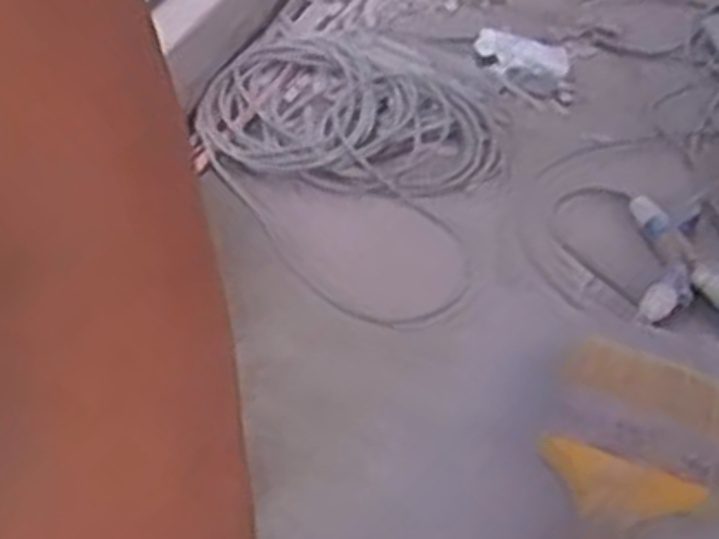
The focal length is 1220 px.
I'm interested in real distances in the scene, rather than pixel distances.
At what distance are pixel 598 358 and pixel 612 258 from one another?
1455mm

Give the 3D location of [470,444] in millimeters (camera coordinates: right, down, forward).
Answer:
(69, 109, 748)

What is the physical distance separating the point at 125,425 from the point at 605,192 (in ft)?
7.01

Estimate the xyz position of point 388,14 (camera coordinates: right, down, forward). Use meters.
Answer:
(0.063, -0.582, 2.919)

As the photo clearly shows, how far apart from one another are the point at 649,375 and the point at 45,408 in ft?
1.85

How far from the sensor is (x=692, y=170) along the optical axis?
239.2 centimetres

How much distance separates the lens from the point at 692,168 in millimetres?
2390

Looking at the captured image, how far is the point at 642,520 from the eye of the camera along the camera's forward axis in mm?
649

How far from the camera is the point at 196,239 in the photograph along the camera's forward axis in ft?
0.80

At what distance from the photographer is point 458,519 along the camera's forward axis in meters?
0.68

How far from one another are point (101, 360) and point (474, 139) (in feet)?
7.42

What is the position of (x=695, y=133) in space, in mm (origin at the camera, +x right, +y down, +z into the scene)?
(655, -258, 2455)

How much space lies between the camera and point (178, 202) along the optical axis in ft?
0.80

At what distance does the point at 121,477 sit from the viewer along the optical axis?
221 mm

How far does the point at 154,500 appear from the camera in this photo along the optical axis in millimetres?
223

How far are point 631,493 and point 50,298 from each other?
1.663 feet

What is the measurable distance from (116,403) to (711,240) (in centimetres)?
219.9

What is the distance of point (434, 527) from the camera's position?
26.63 inches
